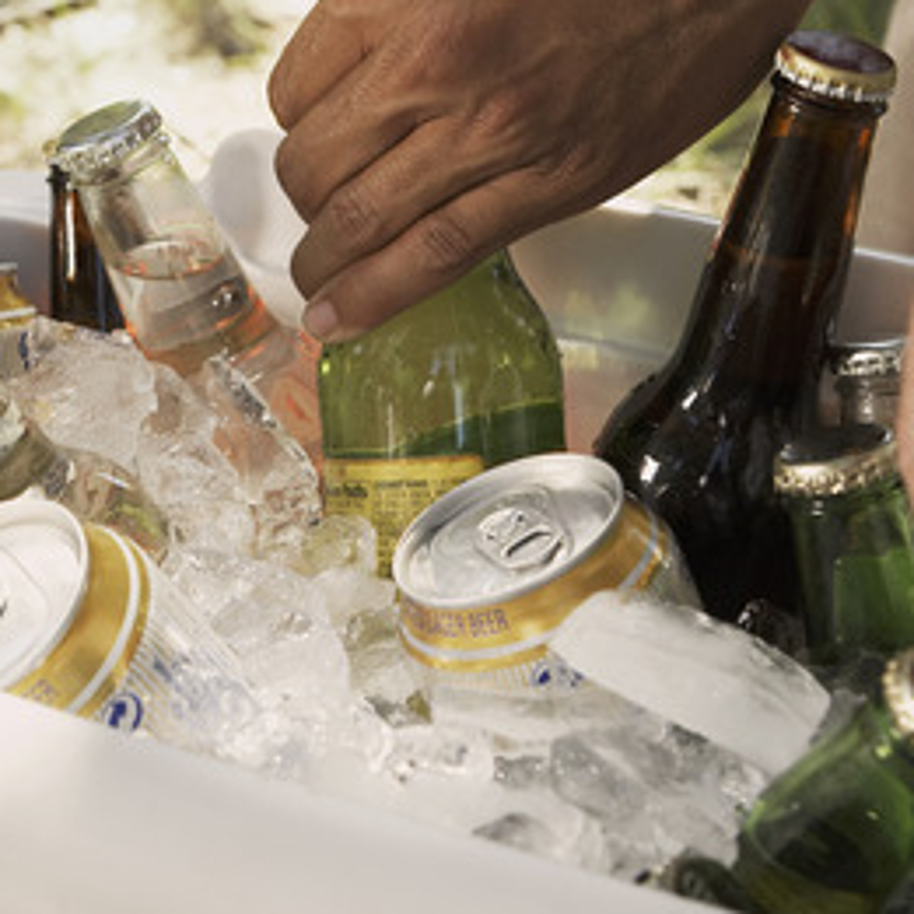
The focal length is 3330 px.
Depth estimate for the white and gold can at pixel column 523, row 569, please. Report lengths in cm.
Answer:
approx. 77.1 centimetres
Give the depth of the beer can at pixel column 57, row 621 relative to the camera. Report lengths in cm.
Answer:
approx. 74.6 centimetres
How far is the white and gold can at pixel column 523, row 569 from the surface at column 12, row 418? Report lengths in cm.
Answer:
approx. 16.2 centimetres
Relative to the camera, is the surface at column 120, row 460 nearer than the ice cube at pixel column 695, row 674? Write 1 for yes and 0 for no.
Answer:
0
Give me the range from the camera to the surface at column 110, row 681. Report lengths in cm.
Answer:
approx. 74.5 centimetres
